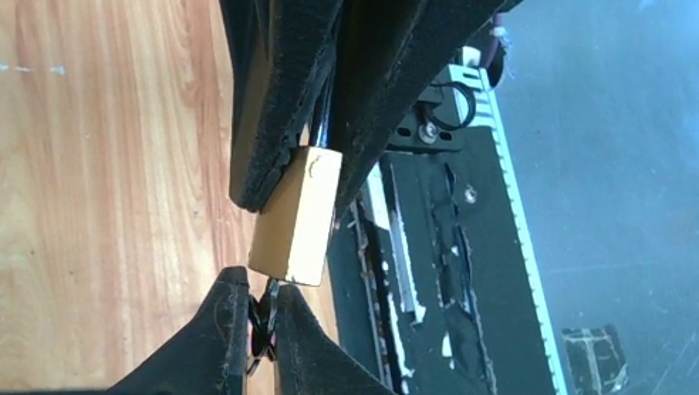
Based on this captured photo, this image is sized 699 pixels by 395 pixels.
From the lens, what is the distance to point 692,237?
0.560 meters

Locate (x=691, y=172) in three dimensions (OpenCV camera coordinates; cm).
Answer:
(30.2, -2.2, 59.4)

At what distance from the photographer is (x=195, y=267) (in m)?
0.309

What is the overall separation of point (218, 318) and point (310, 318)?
0.017m

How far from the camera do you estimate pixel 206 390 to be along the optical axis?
0.253ft

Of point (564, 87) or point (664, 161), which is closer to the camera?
point (564, 87)

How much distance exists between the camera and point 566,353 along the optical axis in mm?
430

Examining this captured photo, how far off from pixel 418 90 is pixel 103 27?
10.71 inches

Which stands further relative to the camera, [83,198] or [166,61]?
[166,61]

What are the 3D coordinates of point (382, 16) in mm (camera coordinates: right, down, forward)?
(5, -30, 105)

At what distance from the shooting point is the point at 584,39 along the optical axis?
1.897ft

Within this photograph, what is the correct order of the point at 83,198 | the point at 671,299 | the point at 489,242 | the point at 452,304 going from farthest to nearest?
the point at 671,299 → the point at 489,242 → the point at 452,304 → the point at 83,198

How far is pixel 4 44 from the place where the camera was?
0.291m

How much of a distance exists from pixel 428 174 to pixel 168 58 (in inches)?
7.24

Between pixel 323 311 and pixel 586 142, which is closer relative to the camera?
pixel 323 311

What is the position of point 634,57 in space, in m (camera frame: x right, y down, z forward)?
(0.261, -0.129, 0.612)

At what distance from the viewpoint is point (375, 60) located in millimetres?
108

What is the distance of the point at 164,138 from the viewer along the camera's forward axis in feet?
1.060

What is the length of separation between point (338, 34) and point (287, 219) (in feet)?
0.119

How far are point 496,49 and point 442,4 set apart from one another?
42.5 centimetres

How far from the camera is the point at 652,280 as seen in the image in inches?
20.05

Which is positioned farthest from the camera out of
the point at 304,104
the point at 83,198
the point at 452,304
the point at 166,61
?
the point at 452,304

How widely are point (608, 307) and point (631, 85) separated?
0.226 m
